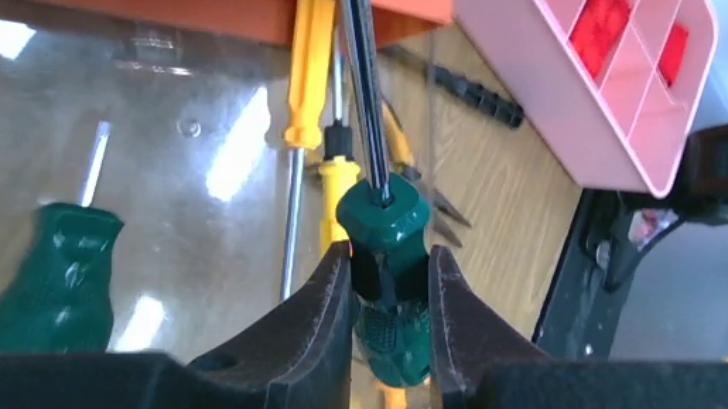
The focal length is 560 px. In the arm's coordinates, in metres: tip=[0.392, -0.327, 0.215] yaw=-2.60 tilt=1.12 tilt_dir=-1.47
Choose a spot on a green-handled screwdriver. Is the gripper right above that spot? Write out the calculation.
Green-handled screwdriver: at (385, 228)
Where the gripper would land: (169, 243)
Offset right in the picture ≈ -0.018 m (as if seen from straight overhead; perspective puts the point's pixel right of the landing spot)
Offset up in the picture ≈ 0.007 m
Picture right, in the arm's axes = (cos(yaw), sin(yaw)) = (cos(-2.60), sin(-2.60)) = (-0.857, -0.516)
Picture up, in the arm's axes = (-sin(yaw), cos(yaw)) = (0.516, -0.857)
Move = offset right × picture right + offset up × picture up = -0.018 × (-0.857, -0.516) + 0.007 × (0.516, -0.857) = (0.019, 0.003) m
Target = tip + move = (0.392, -0.327) + (0.019, 0.003) = (0.411, -0.324) m
Distance to move = √(0.019² + 0.003²) = 0.019 m
Lined up (within 0.02 m)? 0.019 < 0.02, so yes
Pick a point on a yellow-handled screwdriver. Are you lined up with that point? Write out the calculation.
Yellow-handled screwdriver: at (307, 51)
Where the gripper would land: (169, 243)
Offset right in the picture ≈ 0.024 m
Offset up in the picture ≈ 0.083 m
Picture right, in the arm's axes = (cos(yaw), sin(yaw)) = (cos(-2.60), sin(-2.60)) = (-0.857, -0.516)
Picture up, in the arm's axes = (-sin(yaw), cos(yaw)) = (0.516, -0.857)
Move = offset right × picture right + offset up × picture up = 0.024 × (-0.857, -0.516) + 0.083 × (0.516, -0.857) = (0.022, -0.084) m
Target = tip + move = (0.392, -0.327) + (0.022, -0.084) = (0.414, -0.411) m
Distance to move = √(0.022² + (-0.084)²) = 0.087 m
Lined up (within 0.02 m)? 0.087 ≥ 0.02, so no
